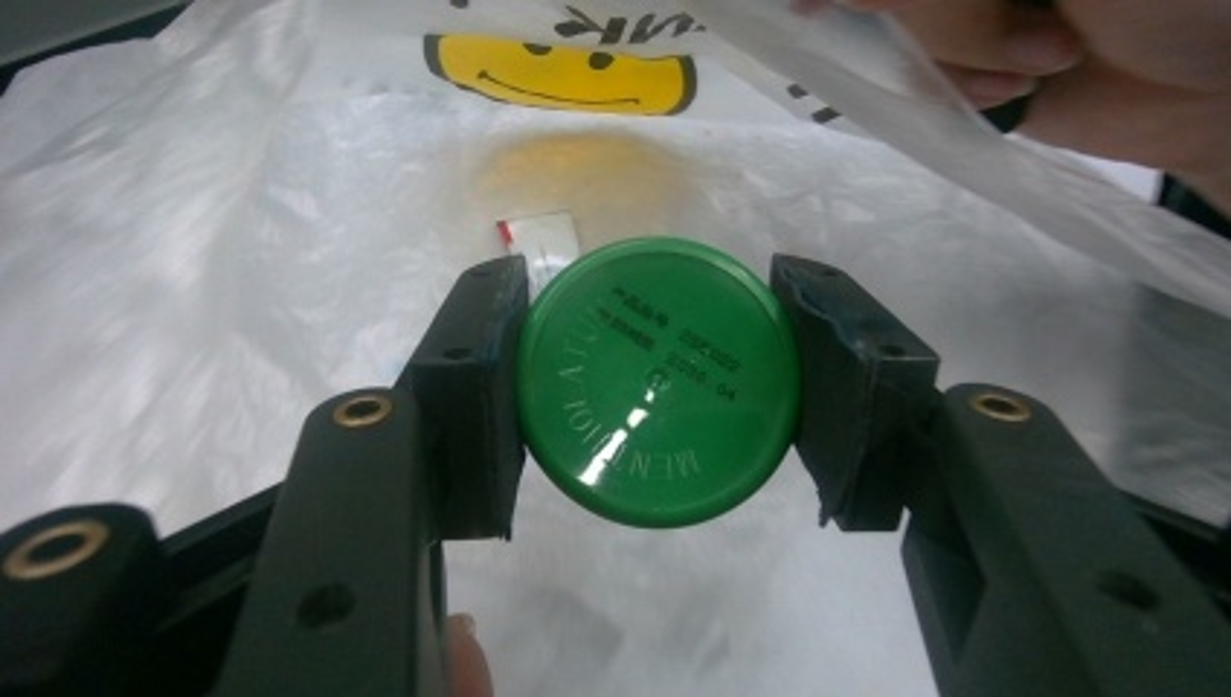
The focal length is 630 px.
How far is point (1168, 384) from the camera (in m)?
0.231
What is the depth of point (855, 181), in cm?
30.4
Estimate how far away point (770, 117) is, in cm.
33.8
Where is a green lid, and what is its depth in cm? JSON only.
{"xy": [654, 355], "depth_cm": 8.3}
